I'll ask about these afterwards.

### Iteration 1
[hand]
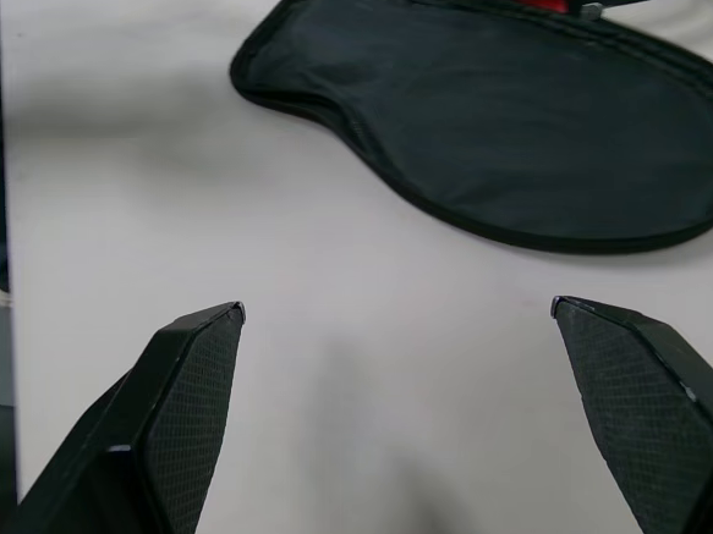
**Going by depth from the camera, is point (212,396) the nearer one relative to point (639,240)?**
yes

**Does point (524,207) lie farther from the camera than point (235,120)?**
no

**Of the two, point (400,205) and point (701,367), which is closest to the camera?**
point (701,367)


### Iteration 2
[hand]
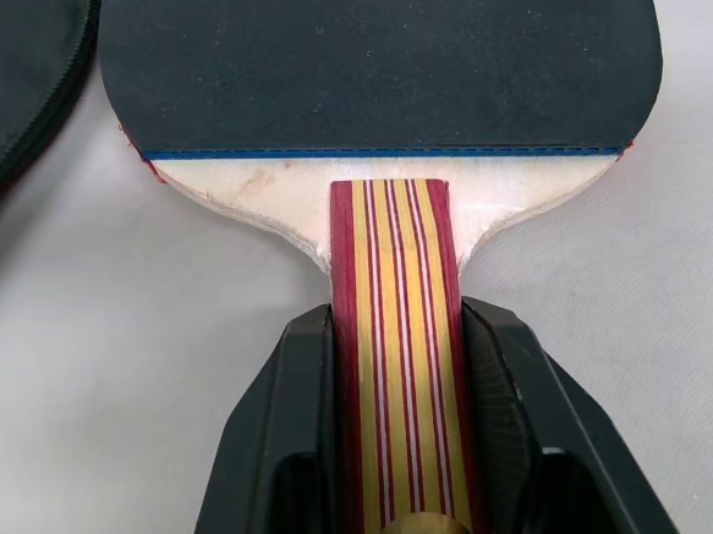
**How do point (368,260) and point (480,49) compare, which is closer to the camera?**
point (368,260)

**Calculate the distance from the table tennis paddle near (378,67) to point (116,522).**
11.8 cm

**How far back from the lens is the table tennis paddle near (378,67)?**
12.0 cm

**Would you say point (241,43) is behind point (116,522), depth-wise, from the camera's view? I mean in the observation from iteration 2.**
yes


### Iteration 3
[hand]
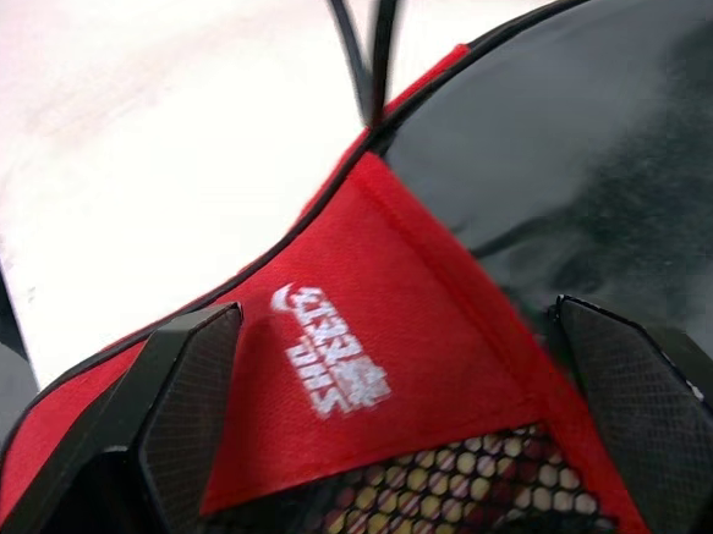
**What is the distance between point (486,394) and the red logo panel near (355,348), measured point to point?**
2.8 cm

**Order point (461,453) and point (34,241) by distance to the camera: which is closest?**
point (461,453)

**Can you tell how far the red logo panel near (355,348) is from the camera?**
10.2 cm


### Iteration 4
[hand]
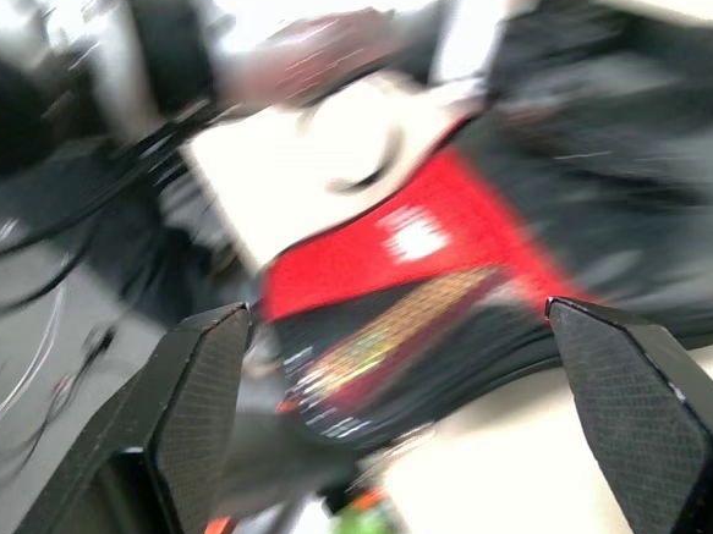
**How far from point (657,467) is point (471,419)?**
13.6 cm

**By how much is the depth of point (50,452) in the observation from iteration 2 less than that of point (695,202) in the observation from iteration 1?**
10.7 cm

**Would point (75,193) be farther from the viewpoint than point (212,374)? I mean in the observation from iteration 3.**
yes

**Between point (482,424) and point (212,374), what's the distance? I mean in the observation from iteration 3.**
5.2 cm

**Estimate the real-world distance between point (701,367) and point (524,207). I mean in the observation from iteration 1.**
14.6 cm

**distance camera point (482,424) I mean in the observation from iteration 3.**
9.3 cm

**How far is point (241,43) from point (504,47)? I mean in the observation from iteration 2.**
6.6 cm

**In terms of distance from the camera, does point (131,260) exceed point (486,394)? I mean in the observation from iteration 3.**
yes

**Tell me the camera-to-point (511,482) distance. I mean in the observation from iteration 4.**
18.5 cm

